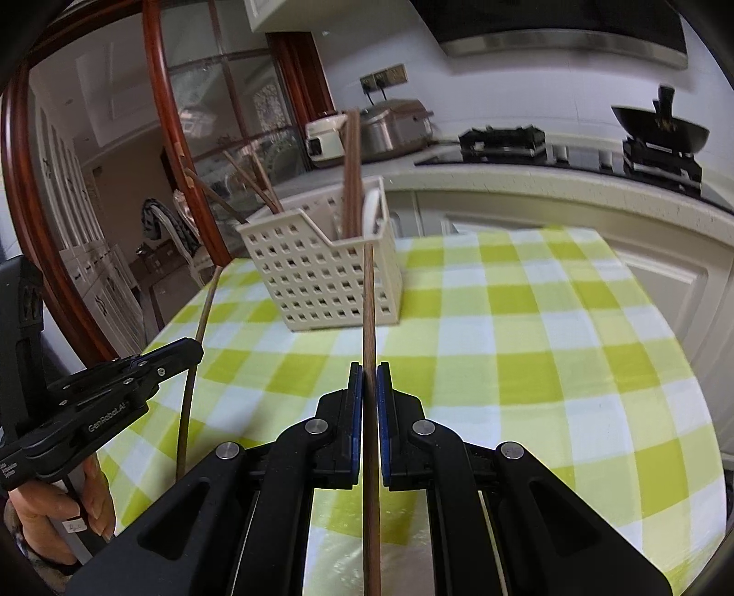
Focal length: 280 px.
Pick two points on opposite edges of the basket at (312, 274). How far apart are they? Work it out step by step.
Physical size ≈ 16.2 cm
Edges: (307, 192), (334, 327)
Size in the image = √((334 − 307)² + (327 − 192)²) = 138 px
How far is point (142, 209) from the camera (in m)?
1.61
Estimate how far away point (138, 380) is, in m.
0.11
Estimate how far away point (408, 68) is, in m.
0.87
